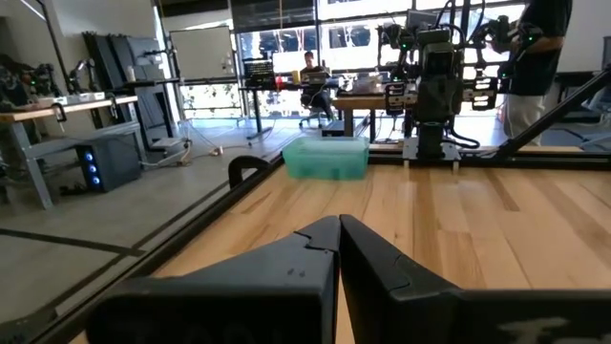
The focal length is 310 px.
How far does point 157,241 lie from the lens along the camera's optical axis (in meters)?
2.167

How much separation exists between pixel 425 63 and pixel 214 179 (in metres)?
3.040

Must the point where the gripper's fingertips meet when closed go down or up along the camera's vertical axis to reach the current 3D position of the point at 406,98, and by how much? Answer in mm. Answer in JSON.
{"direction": "up", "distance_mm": 159}

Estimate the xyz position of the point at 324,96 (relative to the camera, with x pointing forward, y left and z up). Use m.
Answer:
(4.437, -0.223, 1.135)

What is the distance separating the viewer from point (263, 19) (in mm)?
4537

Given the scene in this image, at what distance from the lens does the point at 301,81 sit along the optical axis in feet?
14.521

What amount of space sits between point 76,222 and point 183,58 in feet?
9.845

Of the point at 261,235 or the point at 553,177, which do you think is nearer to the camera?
the point at 261,235

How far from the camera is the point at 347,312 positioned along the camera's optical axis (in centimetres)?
31.9

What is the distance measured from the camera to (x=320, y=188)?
0.637 metres

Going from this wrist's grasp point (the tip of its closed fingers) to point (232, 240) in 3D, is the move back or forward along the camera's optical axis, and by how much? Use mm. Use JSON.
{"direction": "forward", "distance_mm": 362}

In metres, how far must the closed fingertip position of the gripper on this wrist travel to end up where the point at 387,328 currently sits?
0.053

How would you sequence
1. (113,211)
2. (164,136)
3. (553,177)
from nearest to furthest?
(553,177), (113,211), (164,136)

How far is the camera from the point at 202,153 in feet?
13.911

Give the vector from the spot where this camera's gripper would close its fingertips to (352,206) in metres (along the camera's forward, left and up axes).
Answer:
(0.441, -0.068, -0.037)

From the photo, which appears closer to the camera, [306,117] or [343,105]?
[343,105]

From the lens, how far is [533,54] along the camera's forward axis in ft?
6.121

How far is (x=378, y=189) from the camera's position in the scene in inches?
24.31

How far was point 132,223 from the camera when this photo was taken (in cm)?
246.5

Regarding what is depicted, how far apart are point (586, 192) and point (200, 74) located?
4.956 meters

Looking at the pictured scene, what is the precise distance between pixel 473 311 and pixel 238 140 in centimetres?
476.9

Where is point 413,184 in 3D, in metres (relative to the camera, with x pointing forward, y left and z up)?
(0.626, -0.213, -0.019)

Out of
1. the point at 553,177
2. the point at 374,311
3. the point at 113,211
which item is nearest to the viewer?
the point at 374,311

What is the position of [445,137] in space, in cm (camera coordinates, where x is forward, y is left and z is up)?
(73.7, -32.7, 9.1)

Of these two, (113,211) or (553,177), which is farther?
(113,211)

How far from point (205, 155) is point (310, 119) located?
1747mm

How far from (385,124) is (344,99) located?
1419 millimetres
